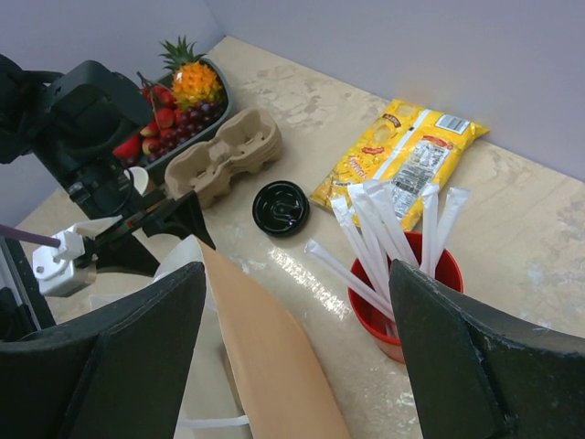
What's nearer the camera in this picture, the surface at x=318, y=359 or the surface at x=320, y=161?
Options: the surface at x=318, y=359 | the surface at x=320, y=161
the surface at x=318, y=359
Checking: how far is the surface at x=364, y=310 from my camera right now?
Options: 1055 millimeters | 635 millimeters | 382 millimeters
382 millimeters
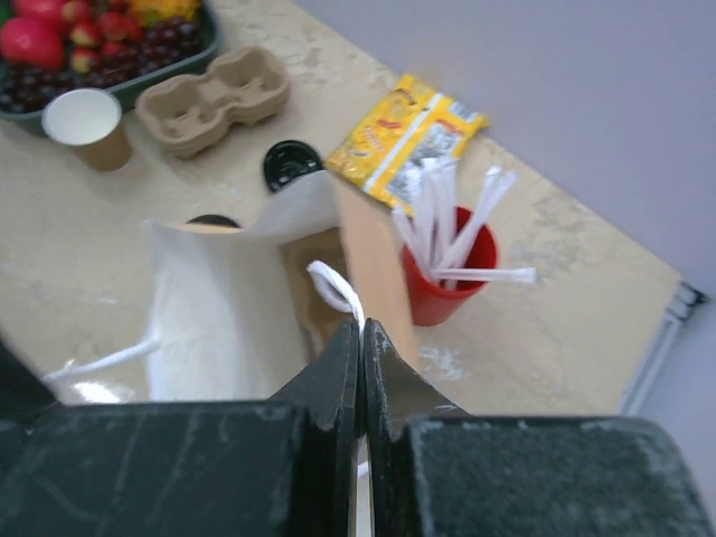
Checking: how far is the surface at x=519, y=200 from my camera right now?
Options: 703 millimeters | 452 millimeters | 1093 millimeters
703 millimeters
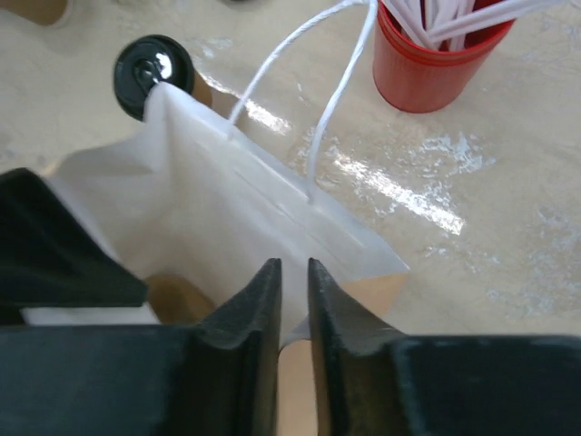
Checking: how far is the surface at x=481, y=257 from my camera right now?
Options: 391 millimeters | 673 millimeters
391 millimeters
